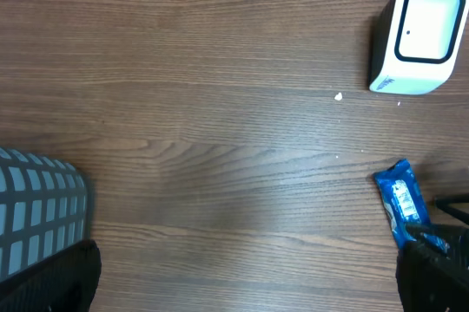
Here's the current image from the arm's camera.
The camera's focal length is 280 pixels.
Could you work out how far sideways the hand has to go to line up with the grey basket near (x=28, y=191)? Left 19.8 centimeters
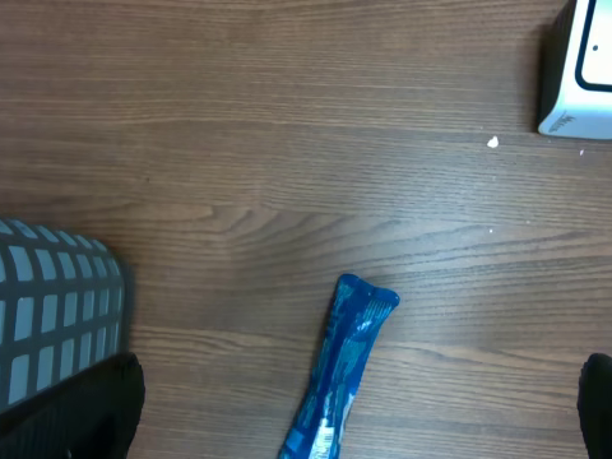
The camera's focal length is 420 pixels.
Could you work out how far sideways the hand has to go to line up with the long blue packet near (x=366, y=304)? Right 1.0 centimeters
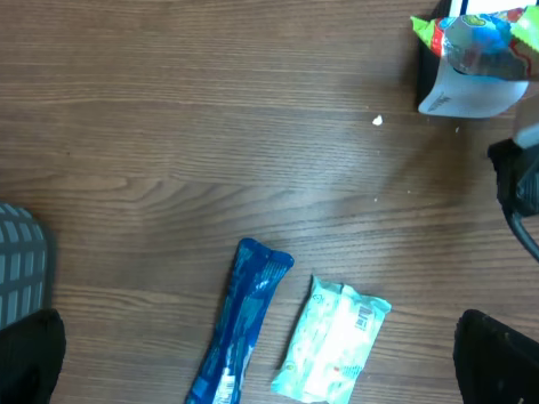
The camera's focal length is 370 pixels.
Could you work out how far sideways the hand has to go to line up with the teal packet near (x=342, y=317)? Right 8.8 centimeters
